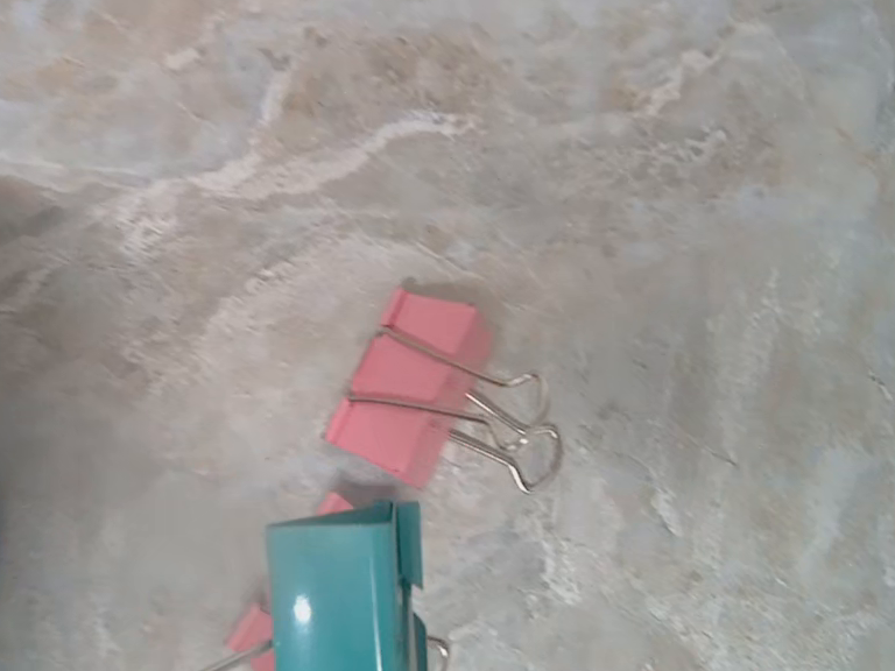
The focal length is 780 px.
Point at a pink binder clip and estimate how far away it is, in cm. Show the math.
Pixel: (411, 394)
Edge pixels: (363, 355), (561, 459)
Size in pixels = sqrt((561 - 363)**2 + (459 - 355)**2) = 224 px
Physical size ~ 7.1 cm
Distance from the camera = focal length * physical size / size in pixels = 780 * 7.1 / 224 = 24.7 cm
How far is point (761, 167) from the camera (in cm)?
27.9
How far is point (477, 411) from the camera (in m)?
0.249
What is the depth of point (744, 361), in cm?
26.6
